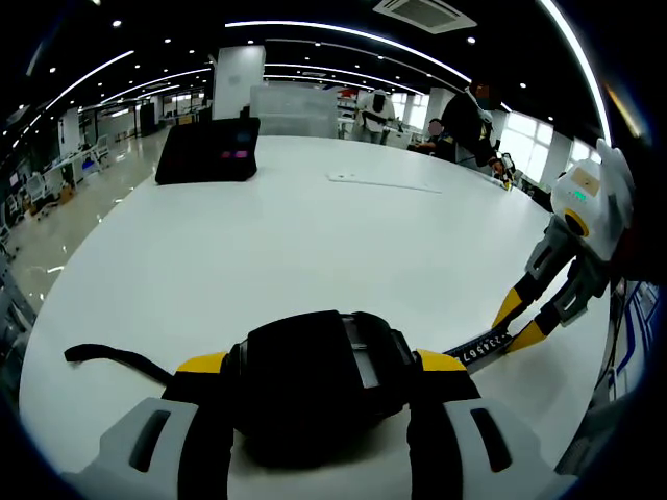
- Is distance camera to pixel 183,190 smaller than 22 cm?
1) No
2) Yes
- 1) No
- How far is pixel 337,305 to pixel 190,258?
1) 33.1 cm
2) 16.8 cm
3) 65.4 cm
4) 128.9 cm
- 2) 16.8 cm
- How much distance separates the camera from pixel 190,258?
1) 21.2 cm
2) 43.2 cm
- 1) 21.2 cm
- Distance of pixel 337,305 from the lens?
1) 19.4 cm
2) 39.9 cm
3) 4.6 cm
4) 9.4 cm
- 1) 19.4 cm
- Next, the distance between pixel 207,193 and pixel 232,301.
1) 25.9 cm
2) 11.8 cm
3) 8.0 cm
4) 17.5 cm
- 1) 25.9 cm
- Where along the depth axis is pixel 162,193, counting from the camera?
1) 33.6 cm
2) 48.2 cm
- 1) 33.6 cm
